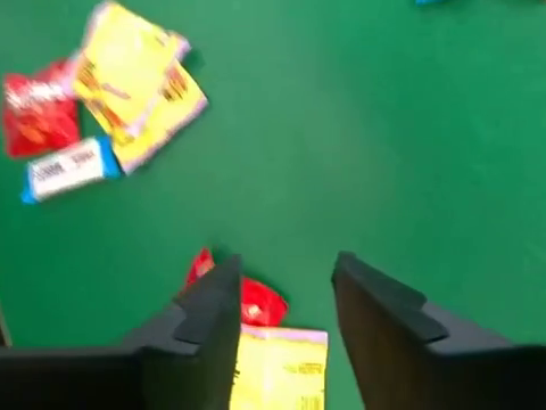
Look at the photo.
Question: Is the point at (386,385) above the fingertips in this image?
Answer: No.

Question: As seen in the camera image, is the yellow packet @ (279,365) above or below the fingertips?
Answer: Below.

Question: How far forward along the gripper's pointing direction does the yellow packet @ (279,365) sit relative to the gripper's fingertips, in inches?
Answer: ~3.4 inches.

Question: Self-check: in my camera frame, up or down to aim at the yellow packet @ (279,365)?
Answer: Down.

